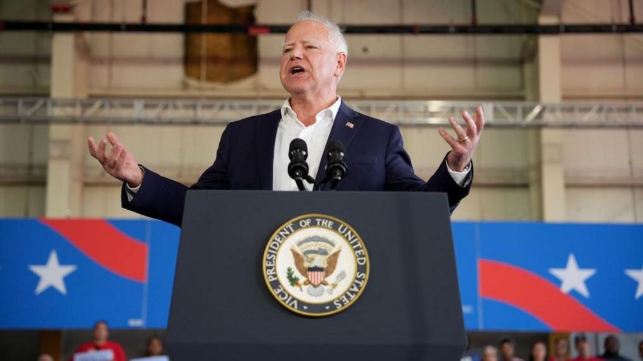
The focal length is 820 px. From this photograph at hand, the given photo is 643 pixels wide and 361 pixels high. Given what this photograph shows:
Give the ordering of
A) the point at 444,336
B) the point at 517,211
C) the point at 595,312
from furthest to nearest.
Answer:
the point at 517,211 → the point at 595,312 → the point at 444,336

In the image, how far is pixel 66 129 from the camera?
11.0 meters

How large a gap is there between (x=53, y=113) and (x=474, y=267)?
5.92 metres

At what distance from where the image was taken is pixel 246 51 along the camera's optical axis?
11.5m

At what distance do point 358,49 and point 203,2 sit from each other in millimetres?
2328

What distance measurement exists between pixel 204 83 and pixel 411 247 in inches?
409

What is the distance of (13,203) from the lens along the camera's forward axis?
11.3 metres

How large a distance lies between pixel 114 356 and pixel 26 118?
4.01 m

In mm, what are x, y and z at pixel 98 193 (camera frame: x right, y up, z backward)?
(-3087, -174, -11281)

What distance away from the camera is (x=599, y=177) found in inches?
443

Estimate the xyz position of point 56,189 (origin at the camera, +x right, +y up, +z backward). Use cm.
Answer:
(-350, -12, -1079)

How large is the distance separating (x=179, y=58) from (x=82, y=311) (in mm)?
4568

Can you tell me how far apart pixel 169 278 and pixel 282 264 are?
714cm

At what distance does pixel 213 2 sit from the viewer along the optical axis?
11750 millimetres

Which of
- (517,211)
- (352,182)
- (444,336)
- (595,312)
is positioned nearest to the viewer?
(444,336)

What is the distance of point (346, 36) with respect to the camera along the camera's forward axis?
11.5m

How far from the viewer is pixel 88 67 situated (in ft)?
37.7

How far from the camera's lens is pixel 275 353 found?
4.25 ft

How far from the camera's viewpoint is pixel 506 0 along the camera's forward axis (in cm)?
1177

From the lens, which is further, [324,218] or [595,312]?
[595,312]

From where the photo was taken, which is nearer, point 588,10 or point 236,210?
point 236,210

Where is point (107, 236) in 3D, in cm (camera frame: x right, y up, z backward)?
(-220, -58, -840)

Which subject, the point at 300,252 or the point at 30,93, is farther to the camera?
the point at 30,93
